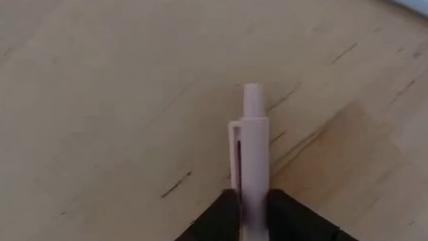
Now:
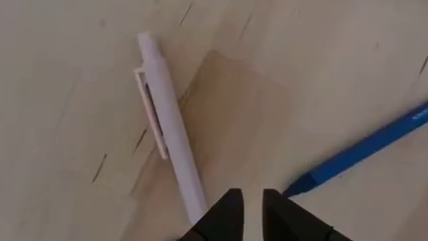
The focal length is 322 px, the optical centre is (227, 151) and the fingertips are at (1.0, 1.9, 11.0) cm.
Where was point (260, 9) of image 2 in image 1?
out of view
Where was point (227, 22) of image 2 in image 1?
[386, 78]
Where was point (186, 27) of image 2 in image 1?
[339, 67]
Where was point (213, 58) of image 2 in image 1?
[352, 112]
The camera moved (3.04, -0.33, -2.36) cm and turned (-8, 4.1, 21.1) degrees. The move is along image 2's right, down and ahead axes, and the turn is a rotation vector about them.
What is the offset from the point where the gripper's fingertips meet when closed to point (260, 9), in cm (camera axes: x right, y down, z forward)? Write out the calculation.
Same point in image 1: out of view, so can't triangulate
Depth ≈ 12.8 cm
Right of the camera = (x - centre x) · depth / focal length = (260 - 227) · 12.8 / 322 = 1.3 cm
Down from the camera = (y - centre y) · depth / focal length = (9 - 151) · 12.8 / 322 = -5.6 cm
Offset = (right, down, depth) - fingertips = (1.3, -5.6, 12.8) - (1.0, 1.9, 11.0) = (0.3, -7.5, 1.8) cm
Between the fingers? no
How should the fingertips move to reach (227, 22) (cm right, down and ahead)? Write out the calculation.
Same point in image 1: (386, 78)
Lens distortion: small
Without the rotation = (386, 78) rotated by (8, -4.1, -21.1) degrees = (321, -18)
Disparity in x = 321 - 227 = 94 px
Pixels from centre = 321 - 227 = 94 px
Depth = (focal length · move right - pixels from centre · move ahead) / disparity = (322 · 3.04 - 94 · (-2.36)) / 94 = (978.88 - (-221.84)) / 94 = 1200.72 / 94 = 12.8 cm
Right of the camera = (x - centre x) · depth / focal length = (227 - 227) · 12.8 / 322 = 0.0 cm
Down from the camera = (y - centre y) · depth / focal length = (22 - 151) · 12.8 / 322 = -5.1 cm
Offset = (right, down, depth) - fingertips = (0.0, -5.1, 12.8) - (1.0, 1.9, 11.0) = (-1.0, -7.0, 1.8) cm
Between the fingers? no
